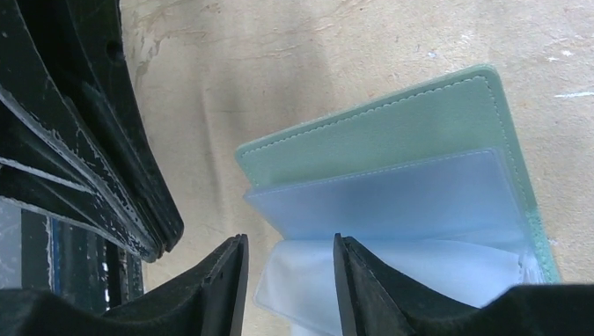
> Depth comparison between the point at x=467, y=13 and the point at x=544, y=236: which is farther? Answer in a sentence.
The point at x=467, y=13 is the more distant one.
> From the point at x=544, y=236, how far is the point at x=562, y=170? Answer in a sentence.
It's about 2.7 centimetres.
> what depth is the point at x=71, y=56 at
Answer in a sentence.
I'd estimate 13.9 centimetres.
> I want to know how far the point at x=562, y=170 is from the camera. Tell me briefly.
Somewhere near 14.7 centimetres.
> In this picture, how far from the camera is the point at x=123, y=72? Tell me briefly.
Close to 14.9 centimetres.
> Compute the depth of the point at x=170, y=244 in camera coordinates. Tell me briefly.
Estimated at 15.9 centimetres.
